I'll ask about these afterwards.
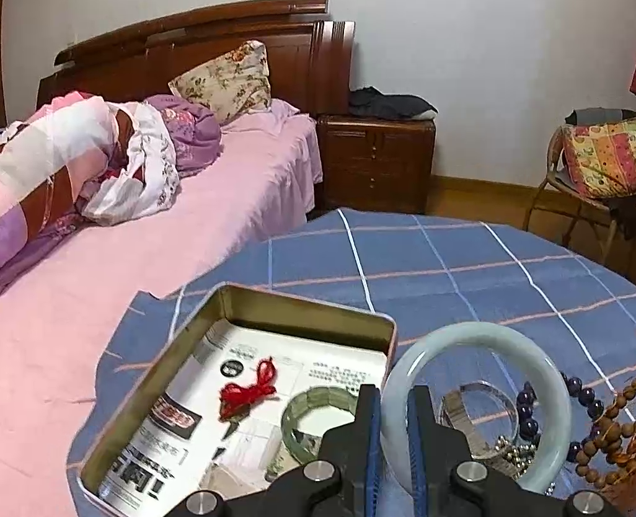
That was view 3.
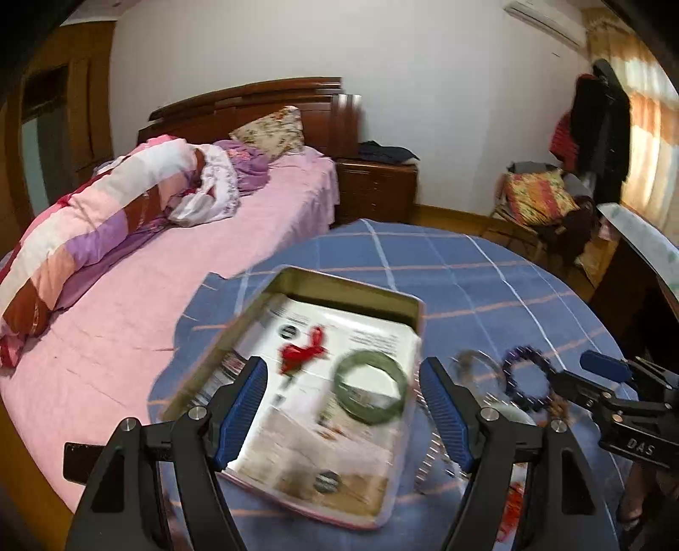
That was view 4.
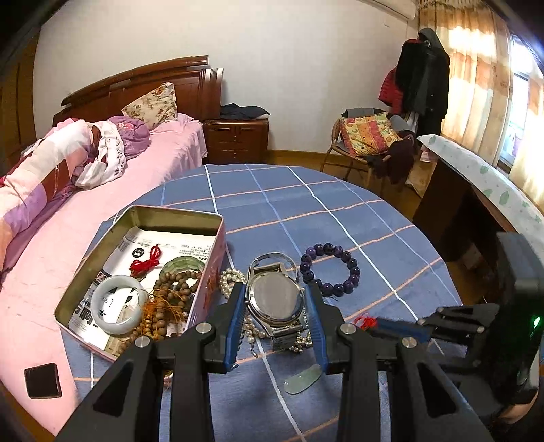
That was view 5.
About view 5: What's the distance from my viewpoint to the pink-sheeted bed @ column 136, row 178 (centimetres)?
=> approx. 70.7 centimeters
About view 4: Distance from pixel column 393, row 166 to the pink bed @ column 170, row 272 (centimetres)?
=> approx. 144.9 centimeters
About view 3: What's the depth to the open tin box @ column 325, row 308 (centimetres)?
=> approx. 28.5 centimeters
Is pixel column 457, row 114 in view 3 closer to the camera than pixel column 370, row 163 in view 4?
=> no
